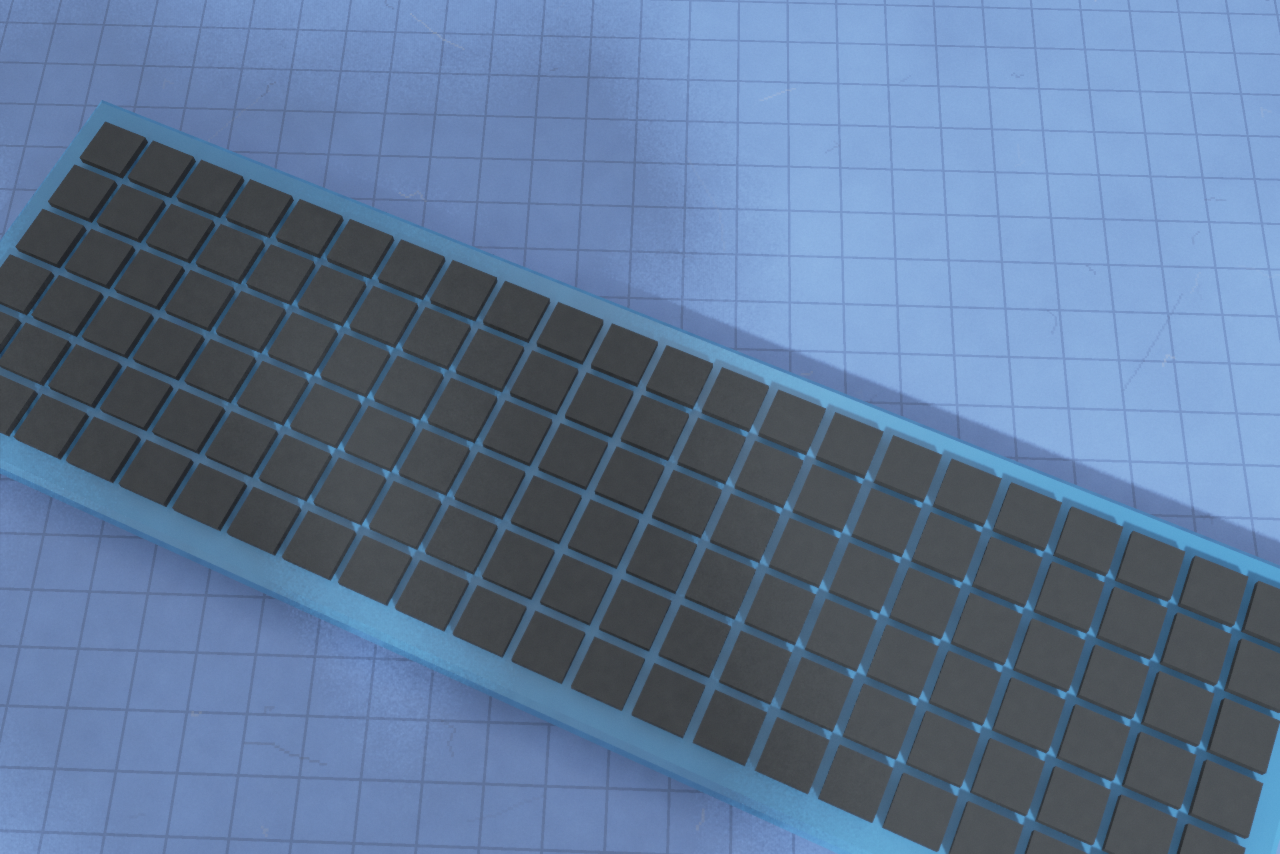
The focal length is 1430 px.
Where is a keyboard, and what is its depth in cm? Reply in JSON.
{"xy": [628, 521], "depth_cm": 42.8}
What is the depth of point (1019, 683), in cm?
40.8
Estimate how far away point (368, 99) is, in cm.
51.0
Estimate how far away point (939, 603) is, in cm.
41.7
